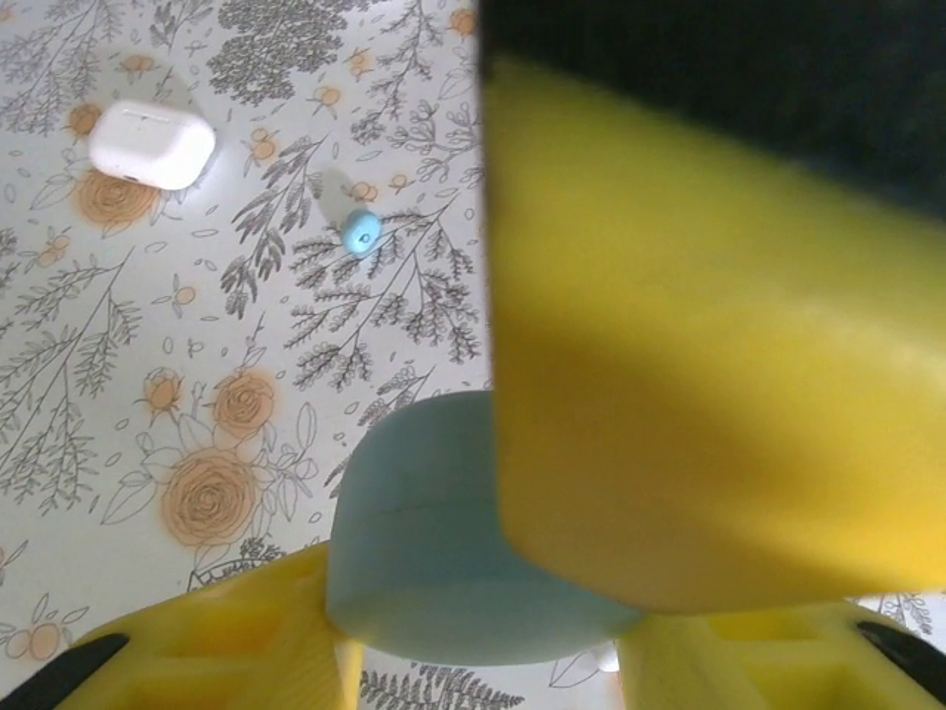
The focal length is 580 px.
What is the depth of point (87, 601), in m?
0.227
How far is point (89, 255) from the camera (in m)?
0.285
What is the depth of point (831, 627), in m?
0.061
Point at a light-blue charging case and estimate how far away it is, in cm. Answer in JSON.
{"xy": [445, 534], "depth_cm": 6.2}
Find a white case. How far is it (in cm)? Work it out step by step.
Position in the image: (152, 144)
Opposite edges: (92, 128), (208, 160)
Size in the image = √((208 - 92)² + (160 - 128)²) = 120 px
True size ≈ 5.8 cm
Depth = focal length · true size / size in the image = 580 · 5.8 / 120 = 28.0 cm
